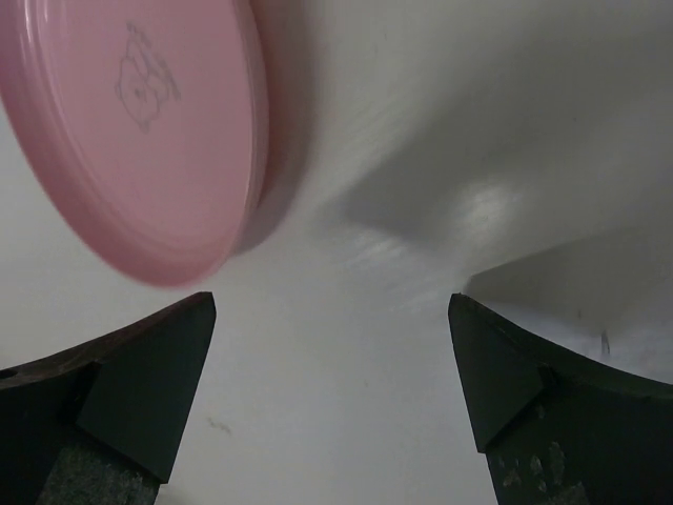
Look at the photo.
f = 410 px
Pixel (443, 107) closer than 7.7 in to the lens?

yes

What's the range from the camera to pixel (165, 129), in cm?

21.1

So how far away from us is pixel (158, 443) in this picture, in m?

0.106

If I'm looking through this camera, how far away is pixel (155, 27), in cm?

18.9

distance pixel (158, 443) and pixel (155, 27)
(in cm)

17.8

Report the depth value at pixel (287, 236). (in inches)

7.7

